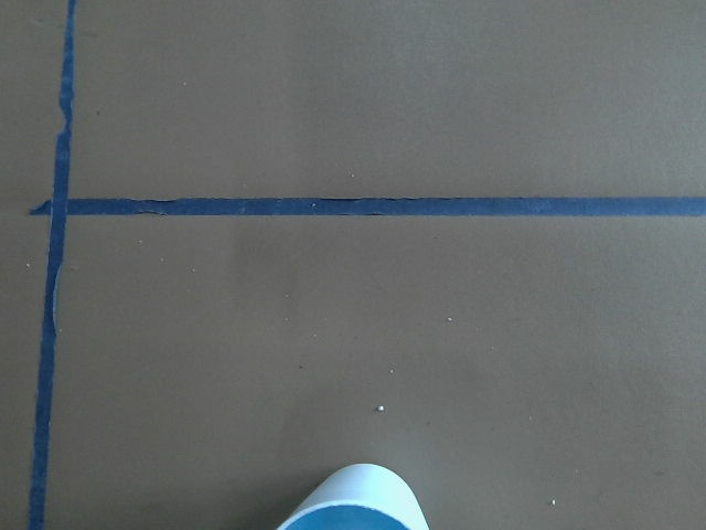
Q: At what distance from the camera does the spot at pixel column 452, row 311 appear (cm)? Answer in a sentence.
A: The spot at pixel column 452, row 311 sits about 27.9 cm away.
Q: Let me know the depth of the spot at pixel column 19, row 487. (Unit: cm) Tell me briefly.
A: 29.5 cm.
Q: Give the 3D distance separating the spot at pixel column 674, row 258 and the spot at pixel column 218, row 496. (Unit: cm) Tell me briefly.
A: Just about 27.9 cm.
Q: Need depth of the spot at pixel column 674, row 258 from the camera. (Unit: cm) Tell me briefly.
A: Approximately 27.0 cm.
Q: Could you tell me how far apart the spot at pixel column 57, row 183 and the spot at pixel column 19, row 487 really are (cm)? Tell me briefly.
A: approx 17.9 cm
